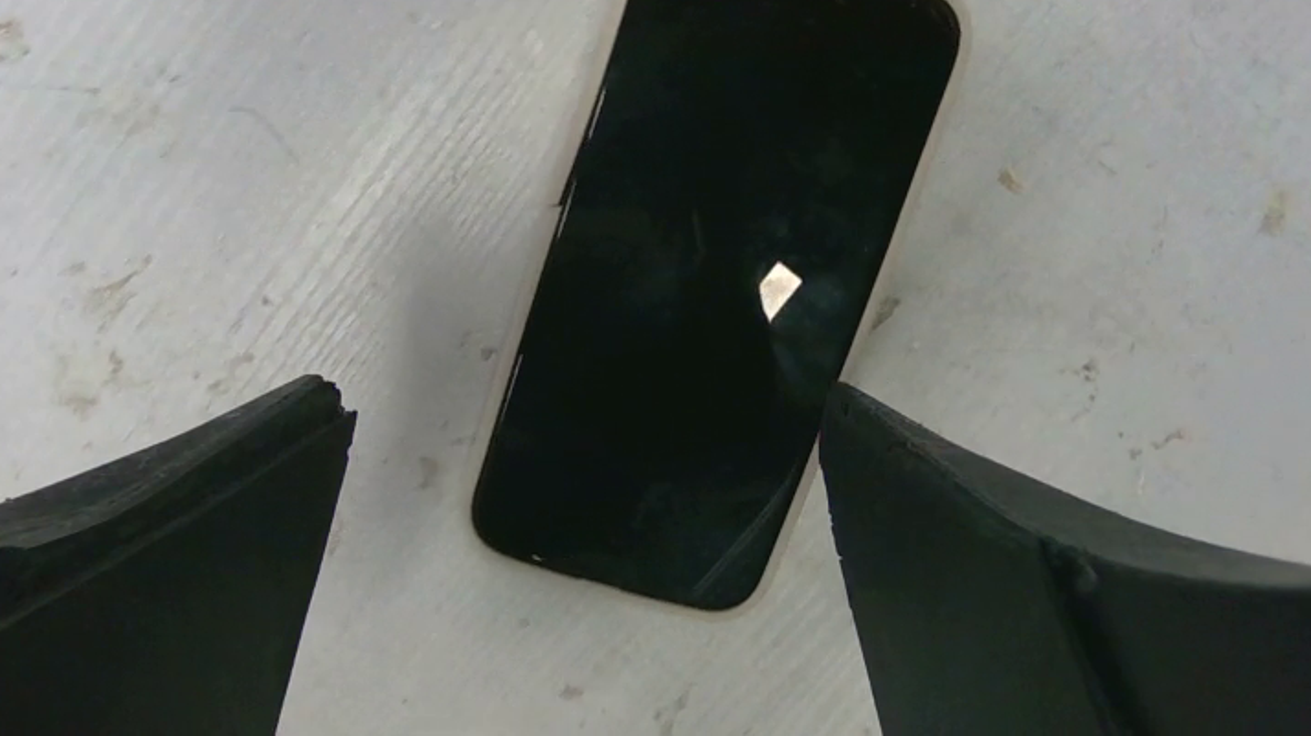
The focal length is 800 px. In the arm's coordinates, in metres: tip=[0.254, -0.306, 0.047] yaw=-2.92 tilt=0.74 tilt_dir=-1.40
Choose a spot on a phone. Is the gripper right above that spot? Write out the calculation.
Phone: pixel (729, 248)
Spot straight below the gripper: (575, 356)
Offset right in the image ≈ 0.035 m
Offset up in the image ≈ 0.025 m
Image right, in the arm's axes = (cos(yaw), sin(yaw)) = (cos(-2.92), sin(-2.92)) = (-0.976, -0.220)
Image up, in the arm's axes = (-sin(yaw), cos(yaw)) = (0.220, -0.976)
Move = offset right × image right + offset up × image up = 0.035 × (-0.976, -0.220) + 0.025 × (0.220, -0.976) = (-0.029, -0.032) m
New position = tip + move = (0.254, -0.306) + (-0.029, -0.032) = (0.225, -0.338) m
Distance to move = √((-0.029)² + (-0.032)²) = 0.043 m
Lined up (within 0.02 m)? 0.043 ≥ 0.02, so no
